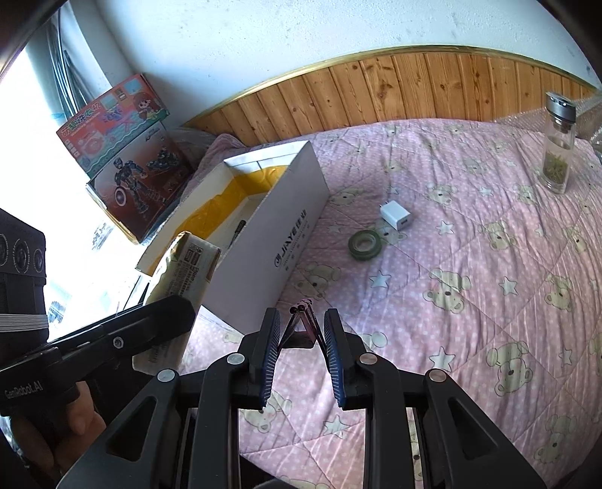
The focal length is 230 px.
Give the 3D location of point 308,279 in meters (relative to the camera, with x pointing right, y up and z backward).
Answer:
(0.011, -0.035, -0.327)

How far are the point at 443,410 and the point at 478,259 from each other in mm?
264

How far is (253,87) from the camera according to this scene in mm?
619

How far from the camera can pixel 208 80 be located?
2.064 feet

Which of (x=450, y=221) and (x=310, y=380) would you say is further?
(x=450, y=221)

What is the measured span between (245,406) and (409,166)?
47.3 cm

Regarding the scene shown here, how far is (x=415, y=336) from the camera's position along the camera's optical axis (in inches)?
8.55

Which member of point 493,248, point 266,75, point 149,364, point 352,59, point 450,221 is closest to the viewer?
point 149,364

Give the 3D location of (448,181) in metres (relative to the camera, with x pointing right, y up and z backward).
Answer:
(0.265, 0.133, -0.339)

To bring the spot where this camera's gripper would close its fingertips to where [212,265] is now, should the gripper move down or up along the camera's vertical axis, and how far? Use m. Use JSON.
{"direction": "up", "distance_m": 0.031}

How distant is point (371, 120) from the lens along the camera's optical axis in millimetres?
588

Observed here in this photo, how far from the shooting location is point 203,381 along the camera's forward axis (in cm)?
6.6

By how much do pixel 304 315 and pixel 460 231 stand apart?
10.88 inches

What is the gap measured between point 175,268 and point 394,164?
45.6 cm

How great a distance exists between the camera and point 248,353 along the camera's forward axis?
8.6 centimetres

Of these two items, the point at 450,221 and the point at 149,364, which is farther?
the point at 450,221

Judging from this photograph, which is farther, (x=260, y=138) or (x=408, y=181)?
(x=260, y=138)

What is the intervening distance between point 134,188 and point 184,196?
0.23 meters

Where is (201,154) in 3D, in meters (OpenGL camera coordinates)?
(-0.433, 0.440, -0.873)

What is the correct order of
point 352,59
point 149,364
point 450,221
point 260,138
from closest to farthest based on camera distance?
point 149,364, point 450,221, point 352,59, point 260,138

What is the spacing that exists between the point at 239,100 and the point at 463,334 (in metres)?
0.89

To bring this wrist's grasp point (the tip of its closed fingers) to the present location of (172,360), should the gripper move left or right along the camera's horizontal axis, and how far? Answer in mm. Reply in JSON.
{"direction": "left", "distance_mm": 64}

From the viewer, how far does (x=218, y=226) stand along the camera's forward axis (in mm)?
479

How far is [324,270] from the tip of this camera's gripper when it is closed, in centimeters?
20.0

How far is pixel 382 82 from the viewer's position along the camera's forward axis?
47.6cm

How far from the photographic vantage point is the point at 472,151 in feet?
1.19

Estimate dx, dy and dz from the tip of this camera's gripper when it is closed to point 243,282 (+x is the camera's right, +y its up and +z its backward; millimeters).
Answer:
(-67, 5, -127)
